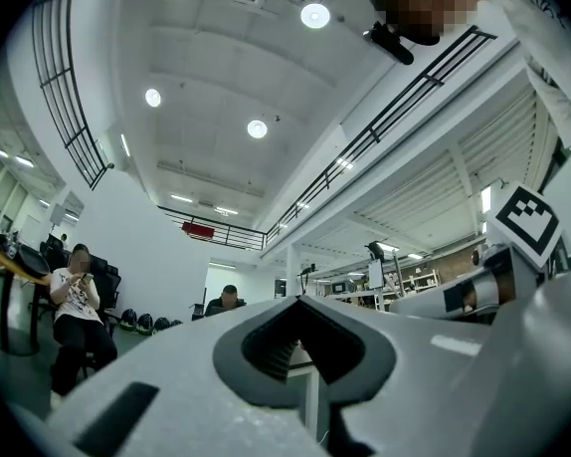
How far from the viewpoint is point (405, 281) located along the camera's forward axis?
4.819 meters

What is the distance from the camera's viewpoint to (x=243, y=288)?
5449 mm

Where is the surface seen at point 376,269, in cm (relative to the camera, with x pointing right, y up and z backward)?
(93.8, -42.8, -137.5)

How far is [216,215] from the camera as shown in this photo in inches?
321.67

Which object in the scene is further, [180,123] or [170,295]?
[180,123]

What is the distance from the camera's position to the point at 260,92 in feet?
10.643

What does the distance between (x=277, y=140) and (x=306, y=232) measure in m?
3.574

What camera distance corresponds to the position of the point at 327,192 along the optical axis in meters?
2.360

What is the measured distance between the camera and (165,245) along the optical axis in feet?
9.385

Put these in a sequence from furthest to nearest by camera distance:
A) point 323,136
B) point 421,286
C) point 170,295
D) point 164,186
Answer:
point 164,186
point 421,286
point 323,136
point 170,295

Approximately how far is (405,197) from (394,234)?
4.343ft

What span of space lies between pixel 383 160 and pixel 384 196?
0.738 meters

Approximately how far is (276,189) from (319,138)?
2658 mm

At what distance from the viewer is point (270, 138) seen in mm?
4545

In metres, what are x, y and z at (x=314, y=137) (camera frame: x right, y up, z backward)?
(0.782, 2.473, -3.660)

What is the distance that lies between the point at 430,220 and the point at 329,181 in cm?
252.9

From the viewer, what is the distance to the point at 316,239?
3558 mm

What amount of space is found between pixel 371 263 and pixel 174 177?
8.073 m

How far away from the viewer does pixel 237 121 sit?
4.015 m

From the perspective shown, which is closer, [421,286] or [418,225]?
[418,225]

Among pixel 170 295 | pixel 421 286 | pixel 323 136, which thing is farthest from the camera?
pixel 421 286

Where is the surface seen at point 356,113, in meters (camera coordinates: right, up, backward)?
(1.552, 2.566, -2.615)

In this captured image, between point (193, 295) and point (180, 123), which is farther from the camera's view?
point (180, 123)
